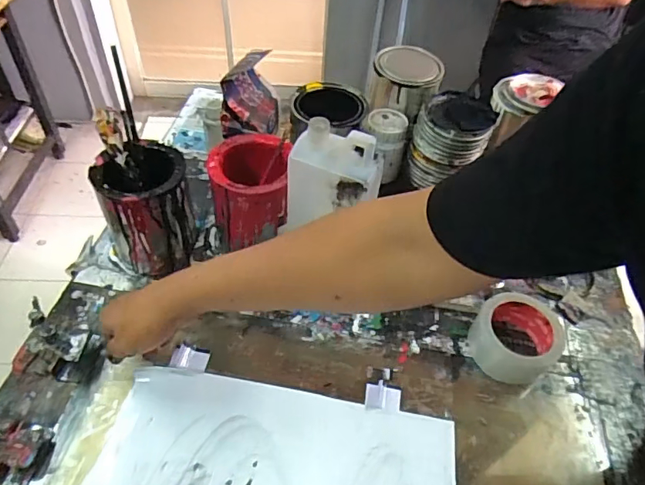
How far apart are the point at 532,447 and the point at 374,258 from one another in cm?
32.5

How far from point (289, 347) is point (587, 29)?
1.62 m

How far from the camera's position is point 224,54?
237.7 cm

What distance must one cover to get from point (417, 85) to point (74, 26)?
5.643 ft

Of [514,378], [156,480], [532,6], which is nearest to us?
[156,480]

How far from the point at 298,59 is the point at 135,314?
2180 millimetres

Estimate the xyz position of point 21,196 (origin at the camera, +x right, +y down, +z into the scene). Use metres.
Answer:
(-1.164, -0.178, 1.886)

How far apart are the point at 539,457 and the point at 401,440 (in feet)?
0.50

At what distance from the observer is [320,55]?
242.7 centimetres

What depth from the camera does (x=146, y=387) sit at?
1.809 feet

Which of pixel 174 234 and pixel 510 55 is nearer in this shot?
pixel 174 234

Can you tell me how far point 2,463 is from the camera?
0.49 m

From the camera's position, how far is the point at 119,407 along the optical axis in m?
0.54

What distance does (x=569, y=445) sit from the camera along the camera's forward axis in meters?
0.55

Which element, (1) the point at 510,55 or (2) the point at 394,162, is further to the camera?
(1) the point at 510,55

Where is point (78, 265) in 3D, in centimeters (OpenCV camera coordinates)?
(-33.4, 3.1, 66.7)

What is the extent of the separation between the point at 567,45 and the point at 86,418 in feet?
5.83

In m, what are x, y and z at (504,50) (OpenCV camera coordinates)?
(0.615, -0.649, 1.649)

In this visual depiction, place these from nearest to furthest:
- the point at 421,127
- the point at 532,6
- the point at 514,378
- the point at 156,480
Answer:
1. the point at 156,480
2. the point at 514,378
3. the point at 421,127
4. the point at 532,6

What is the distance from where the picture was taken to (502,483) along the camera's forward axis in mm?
523

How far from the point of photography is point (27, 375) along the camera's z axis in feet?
1.80

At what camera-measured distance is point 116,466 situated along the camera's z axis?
49.9 centimetres

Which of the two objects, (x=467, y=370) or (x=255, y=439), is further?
(x=467, y=370)
